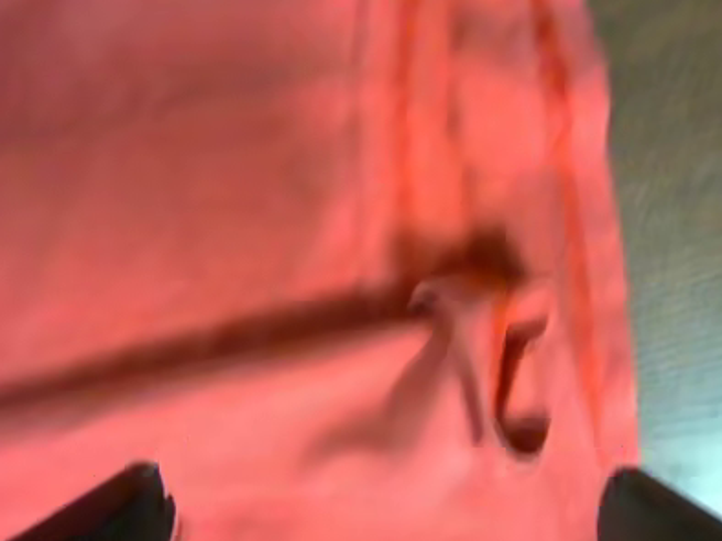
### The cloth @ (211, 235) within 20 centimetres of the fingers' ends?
yes

